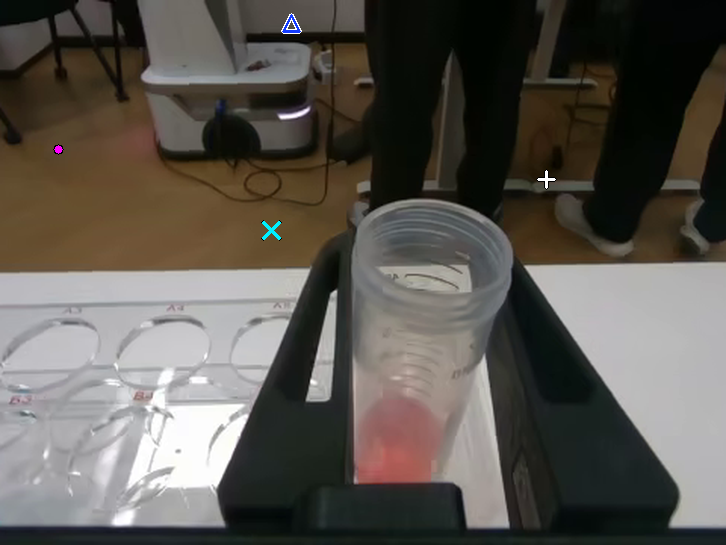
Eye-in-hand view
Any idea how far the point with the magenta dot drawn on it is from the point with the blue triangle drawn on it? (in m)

Going straight from the point with the magenta dot drawn on it to the point with the blue triangle drawn on it covers 1.58 meters.

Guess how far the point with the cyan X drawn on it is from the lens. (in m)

The point with the cyan X drawn on it has a depth from the camera of 1.49 meters.

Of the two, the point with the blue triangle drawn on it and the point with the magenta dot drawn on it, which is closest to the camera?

Of the point with the magenta dot drawn on it and the point with the blue triangle drawn on it, the one nearer the lens is the point with the magenta dot drawn on it.

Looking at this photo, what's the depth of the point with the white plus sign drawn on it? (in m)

Looking through the camera, the point with the white plus sign drawn on it is about 1.72 meters away.

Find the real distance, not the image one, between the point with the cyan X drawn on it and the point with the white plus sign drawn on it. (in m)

Going straight from the point with the cyan X drawn on it to the point with the white plus sign drawn on it covers 0.98 meters.

